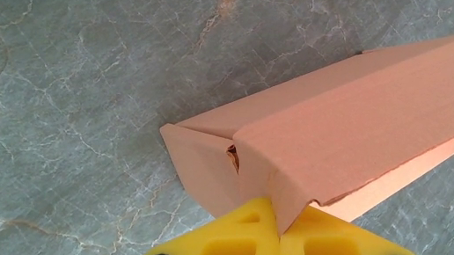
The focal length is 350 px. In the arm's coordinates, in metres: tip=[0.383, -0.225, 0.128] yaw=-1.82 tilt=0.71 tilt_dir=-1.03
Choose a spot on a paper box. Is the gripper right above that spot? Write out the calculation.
Paper box: pixel (375, 106)
Spot straight below the gripper: (214, 181)
Gap right in the image ~ 0.034 m
Gap up in the image ~ 0.028 m
Image right, in the arm's axes = (cos(yaw), sin(yaw)) = (cos(-1.82), sin(-1.82)) = (-0.247, -0.969)
Image up, in the arm's axes = (-sin(yaw), cos(yaw)) = (0.969, -0.247)
Move = gap right * image right + gap up * image up = 0.034 * (-0.247, -0.969) + 0.028 * (0.969, -0.247) = (0.019, -0.040) m
Target = tip + move = (0.383, -0.225) + (0.019, -0.040) = (0.402, -0.265) m
Length of the move = sqrt(0.019**2 + (-0.040)**2) = 0.044 m
Lined up (within 0.02 m)? 0.044 >= 0.02, so no
